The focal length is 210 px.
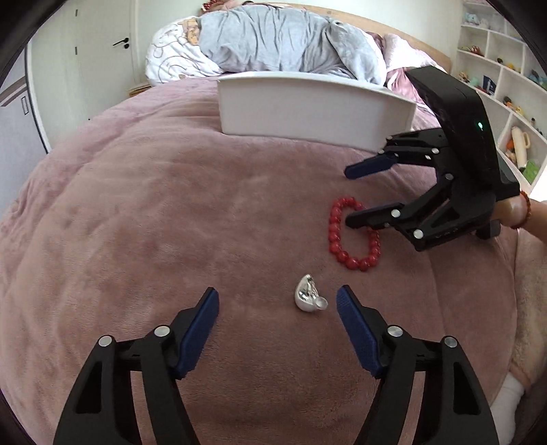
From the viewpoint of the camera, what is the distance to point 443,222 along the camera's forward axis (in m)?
0.118

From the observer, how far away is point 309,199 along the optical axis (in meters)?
0.202

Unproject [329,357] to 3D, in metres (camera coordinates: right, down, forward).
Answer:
(0.033, 0.074, 0.111)

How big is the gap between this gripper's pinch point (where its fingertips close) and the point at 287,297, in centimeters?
1.3

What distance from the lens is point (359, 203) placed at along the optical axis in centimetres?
19.9

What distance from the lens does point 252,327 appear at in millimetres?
121

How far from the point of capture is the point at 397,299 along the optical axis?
13.6 cm

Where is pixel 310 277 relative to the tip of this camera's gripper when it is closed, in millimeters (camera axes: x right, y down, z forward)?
(25, -6, 16)

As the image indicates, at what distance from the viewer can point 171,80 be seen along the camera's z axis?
0.643 meters

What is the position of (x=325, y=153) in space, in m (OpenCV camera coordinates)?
(0.067, -0.110, 0.257)

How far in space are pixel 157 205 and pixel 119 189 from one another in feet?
0.218

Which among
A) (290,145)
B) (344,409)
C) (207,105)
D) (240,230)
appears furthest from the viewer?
(207,105)

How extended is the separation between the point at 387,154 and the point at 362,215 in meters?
0.083

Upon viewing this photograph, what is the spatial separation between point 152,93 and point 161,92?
3.0cm

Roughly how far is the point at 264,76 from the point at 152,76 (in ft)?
2.655

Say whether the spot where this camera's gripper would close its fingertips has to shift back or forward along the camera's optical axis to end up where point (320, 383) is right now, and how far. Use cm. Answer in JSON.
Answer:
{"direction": "back", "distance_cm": 3.1}

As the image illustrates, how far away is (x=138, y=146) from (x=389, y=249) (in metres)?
0.348

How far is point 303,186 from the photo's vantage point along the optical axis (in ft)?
0.696

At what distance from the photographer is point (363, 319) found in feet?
0.262

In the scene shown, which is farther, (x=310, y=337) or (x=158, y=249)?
(x=158, y=249)

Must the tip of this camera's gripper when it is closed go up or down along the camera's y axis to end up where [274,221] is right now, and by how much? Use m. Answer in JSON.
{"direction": "up", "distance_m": 0.048}

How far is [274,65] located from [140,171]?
2.820 feet

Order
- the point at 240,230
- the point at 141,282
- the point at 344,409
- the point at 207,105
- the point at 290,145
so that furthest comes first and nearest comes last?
the point at 207,105, the point at 290,145, the point at 240,230, the point at 141,282, the point at 344,409

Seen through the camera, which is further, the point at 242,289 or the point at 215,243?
the point at 215,243

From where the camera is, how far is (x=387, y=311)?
130 mm

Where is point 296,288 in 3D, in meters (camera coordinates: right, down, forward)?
(0.014, 0.036, 0.143)
